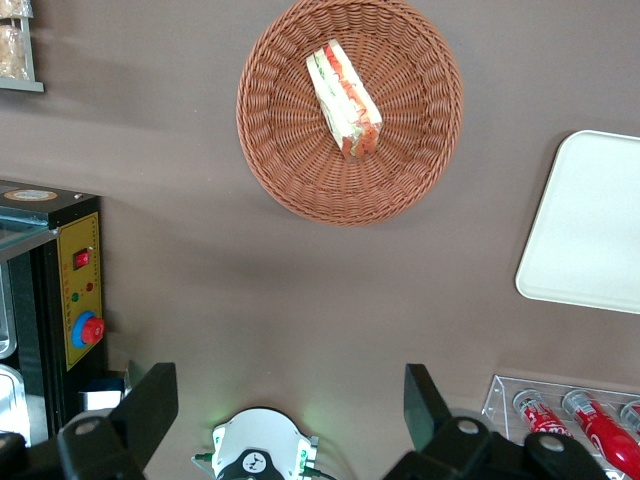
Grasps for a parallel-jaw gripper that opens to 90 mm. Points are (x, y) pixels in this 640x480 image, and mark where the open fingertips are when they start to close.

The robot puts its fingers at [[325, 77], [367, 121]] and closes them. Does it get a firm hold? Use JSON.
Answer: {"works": false, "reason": "finger_hits_object"}

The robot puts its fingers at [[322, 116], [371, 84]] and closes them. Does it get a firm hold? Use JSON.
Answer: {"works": true}

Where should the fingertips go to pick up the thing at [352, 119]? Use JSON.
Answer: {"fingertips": [[319, 113], [374, 86]]}

